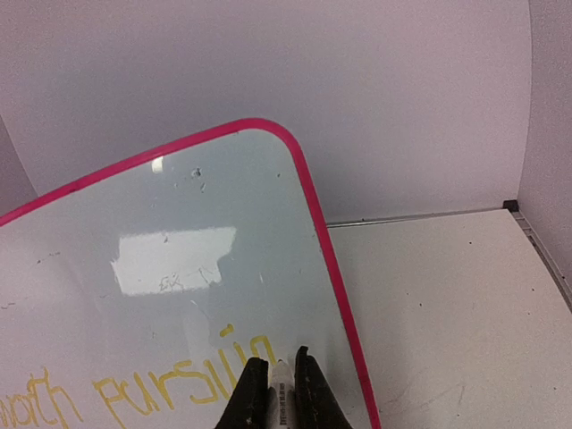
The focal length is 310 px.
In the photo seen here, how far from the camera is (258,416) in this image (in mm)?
68

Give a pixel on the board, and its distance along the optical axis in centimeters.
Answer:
[180,206], 14.7 centimeters

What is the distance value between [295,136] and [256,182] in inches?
14.23

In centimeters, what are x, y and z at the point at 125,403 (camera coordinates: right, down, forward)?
(-8.9, 10.9, 14.1)

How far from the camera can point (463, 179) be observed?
0.467 metres

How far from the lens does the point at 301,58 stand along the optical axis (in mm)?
414

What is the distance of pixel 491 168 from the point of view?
442 mm

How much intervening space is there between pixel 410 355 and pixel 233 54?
0.473 m

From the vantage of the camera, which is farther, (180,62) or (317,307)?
(180,62)

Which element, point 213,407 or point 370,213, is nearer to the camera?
point 213,407

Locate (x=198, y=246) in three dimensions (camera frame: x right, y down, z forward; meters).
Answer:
(-0.039, 0.015, 0.147)

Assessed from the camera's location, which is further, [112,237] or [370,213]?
[370,213]

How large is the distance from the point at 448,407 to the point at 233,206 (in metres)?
0.280

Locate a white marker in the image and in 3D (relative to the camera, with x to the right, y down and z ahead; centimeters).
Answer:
(283, 397), at (0.1, 5.0, 7.5)

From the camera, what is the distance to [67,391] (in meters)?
0.141

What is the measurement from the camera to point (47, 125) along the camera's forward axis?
0.577 m

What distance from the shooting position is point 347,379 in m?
0.148

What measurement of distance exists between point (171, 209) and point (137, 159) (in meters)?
0.033

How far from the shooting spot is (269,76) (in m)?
0.439
